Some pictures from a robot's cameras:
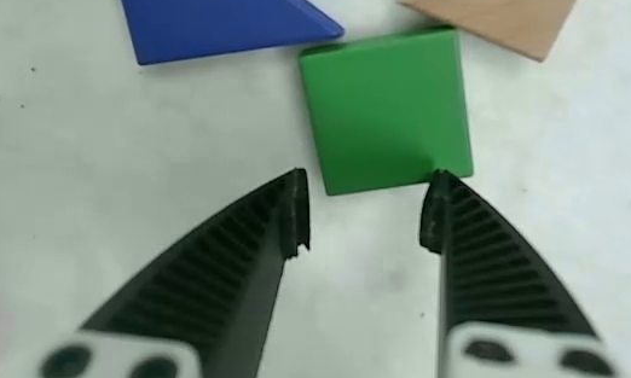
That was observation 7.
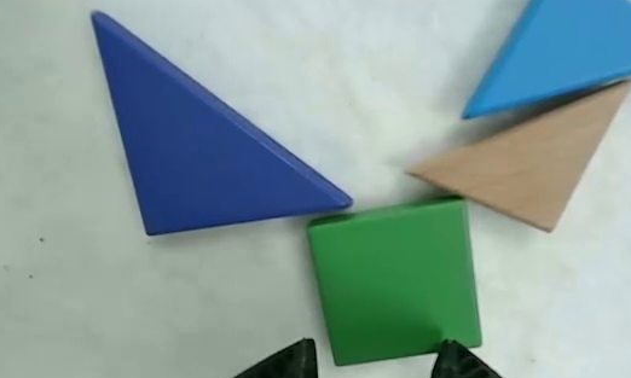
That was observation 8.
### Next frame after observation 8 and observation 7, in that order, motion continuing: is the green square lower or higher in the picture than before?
Higher

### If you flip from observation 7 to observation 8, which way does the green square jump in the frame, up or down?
Down

